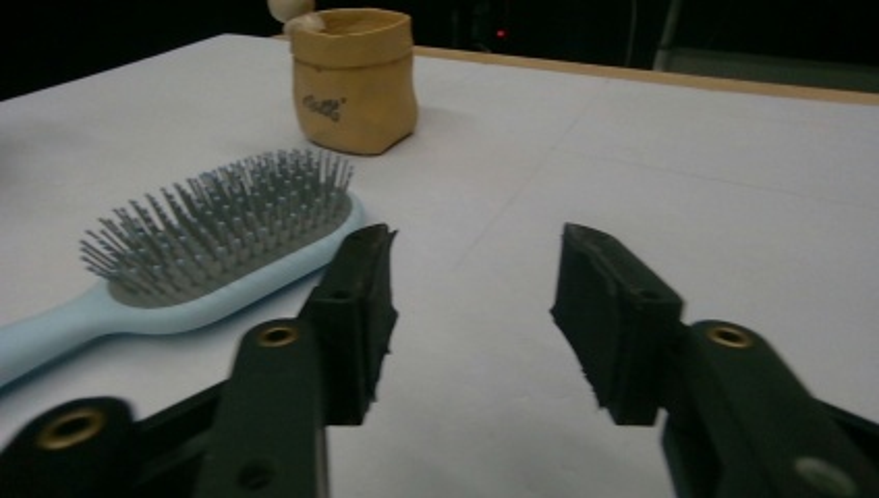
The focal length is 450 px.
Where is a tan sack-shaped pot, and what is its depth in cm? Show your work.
Pixel: (355, 102)
Edge pixels: (295, 83), (411, 78)
Size in pixels = √((411 − 295)² + (83 − 78)²) = 116 px
Physical size ≈ 7.5 cm
Depth = focal length × physical size ÷ size in pixels = 450 × 7.5 ÷ 116 = 29.1 cm
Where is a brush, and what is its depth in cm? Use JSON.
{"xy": [195, 252], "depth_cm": 17.8}
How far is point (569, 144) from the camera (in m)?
0.301
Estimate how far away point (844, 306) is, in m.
0.178
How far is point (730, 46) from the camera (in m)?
1.394
